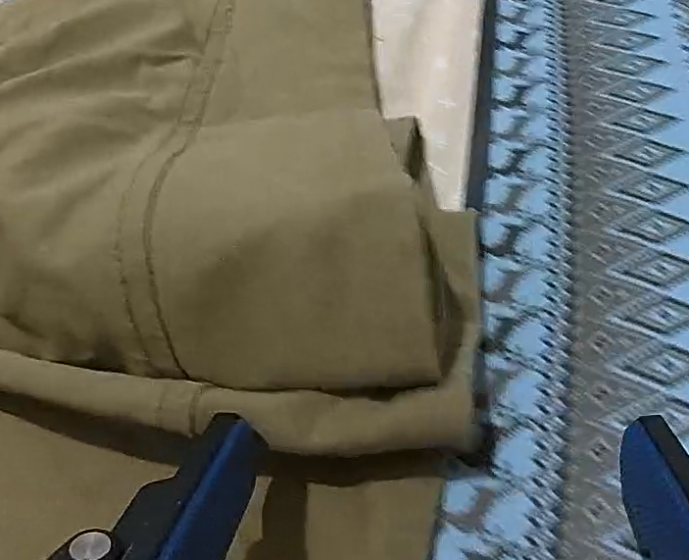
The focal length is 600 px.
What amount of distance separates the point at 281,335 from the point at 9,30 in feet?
0.776

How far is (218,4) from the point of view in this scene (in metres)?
0.244

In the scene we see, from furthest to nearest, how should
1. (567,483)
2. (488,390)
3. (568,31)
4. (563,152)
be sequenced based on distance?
(568,31) → (563,152) → (488,390) → (567,483)

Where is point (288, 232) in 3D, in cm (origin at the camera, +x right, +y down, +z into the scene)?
(-1.4, -1.1, 14.7)

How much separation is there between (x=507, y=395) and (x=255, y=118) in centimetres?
12.1

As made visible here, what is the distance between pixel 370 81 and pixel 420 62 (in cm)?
3.8

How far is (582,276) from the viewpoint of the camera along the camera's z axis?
0.160 meters

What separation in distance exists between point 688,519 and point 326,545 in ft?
0.276

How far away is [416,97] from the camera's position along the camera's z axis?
22.9 cm

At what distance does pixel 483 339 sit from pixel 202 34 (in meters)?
0.167

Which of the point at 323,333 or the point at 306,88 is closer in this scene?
the point at 323,333

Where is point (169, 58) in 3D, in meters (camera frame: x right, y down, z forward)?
(-0.071, -0.086, 0.222)

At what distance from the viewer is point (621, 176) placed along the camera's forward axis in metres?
0.174

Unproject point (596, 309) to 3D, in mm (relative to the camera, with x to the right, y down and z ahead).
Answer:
(67, 8, 153)

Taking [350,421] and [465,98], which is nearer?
[350,421]

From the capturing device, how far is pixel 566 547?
0.118m

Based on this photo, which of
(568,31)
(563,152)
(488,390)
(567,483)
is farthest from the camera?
(568,31)

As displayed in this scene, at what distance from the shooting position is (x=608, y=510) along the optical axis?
120 mm

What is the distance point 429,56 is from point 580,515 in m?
0.187

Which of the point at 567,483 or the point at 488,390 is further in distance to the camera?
the point at 488,390

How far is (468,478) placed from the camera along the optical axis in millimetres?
137

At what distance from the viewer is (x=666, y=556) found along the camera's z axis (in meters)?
0.081

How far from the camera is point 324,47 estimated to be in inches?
8.81
